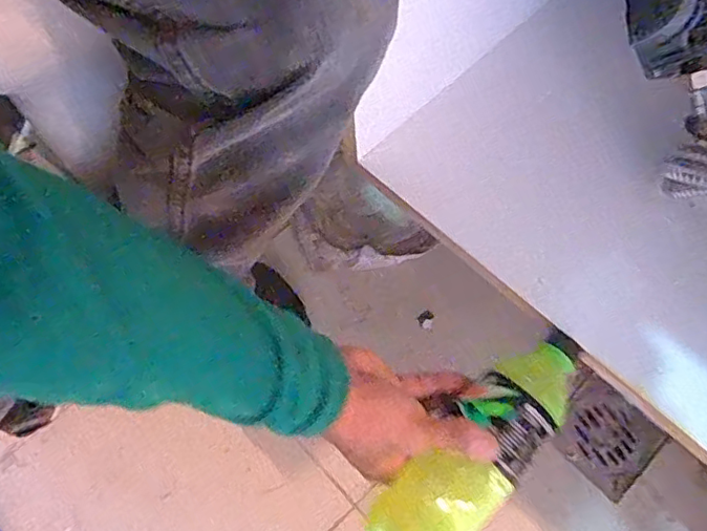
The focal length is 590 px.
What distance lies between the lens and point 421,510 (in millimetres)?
412

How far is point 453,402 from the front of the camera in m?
0.448

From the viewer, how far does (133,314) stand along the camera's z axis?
11.91 inches

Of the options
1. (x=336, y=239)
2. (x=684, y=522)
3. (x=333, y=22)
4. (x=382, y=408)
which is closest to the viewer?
(x=333, y=22)

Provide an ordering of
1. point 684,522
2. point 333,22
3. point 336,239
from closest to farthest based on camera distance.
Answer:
point 333,22
point 684,522
point 336,239

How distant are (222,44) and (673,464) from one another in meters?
0.605

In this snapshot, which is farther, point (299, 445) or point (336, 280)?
point (336, 280)

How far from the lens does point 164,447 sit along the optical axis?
0.655 m

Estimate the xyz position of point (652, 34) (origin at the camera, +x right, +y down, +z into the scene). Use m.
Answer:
(0.210, -0.162, 0.415)

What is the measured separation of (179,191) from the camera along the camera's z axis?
1.358ft

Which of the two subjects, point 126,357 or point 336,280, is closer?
point 126,357

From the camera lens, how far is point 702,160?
44.5cm

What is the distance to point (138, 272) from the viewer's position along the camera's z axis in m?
0.305

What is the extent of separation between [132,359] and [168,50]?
16.3 centimetres

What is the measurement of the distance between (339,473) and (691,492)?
0.364m

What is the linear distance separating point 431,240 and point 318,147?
0.378m

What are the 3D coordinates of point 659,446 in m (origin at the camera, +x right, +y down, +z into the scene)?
(0.324, 0.192, 0.627)

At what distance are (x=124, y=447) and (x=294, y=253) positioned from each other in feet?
0.971

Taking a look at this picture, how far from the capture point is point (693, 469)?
2.028ft

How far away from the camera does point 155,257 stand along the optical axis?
313 millimetres

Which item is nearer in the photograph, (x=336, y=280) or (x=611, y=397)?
(x=611, y=397)

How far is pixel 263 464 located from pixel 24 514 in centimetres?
25.3

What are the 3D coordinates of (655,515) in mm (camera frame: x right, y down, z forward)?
(309, 256, 606)
